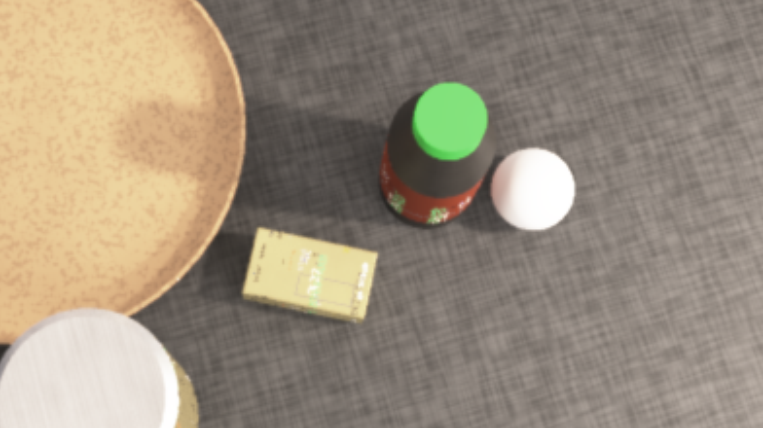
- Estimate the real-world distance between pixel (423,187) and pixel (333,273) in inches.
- 2.9 inches
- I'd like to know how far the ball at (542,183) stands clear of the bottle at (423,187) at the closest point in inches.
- 0.3 inches
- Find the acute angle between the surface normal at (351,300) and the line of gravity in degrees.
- 0 deg
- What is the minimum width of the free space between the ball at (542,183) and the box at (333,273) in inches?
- 2.5 inches
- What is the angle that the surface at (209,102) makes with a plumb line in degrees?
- 73 deg
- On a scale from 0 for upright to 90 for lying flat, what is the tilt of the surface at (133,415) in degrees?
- 90 deg
